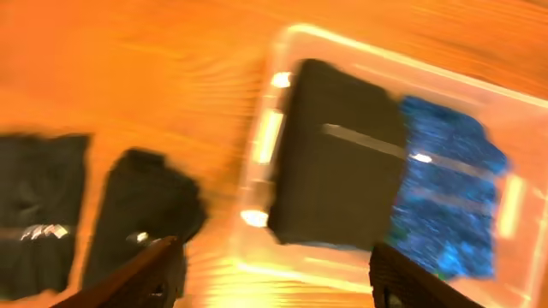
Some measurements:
For a narrow frame that holds only half the photo, right or left, which half should go in so the part of the container at pixel (510,112) is excluded?

left

Is the container at pixel (510,112)'s pixel x-coordinate greater than half the image width?

yes

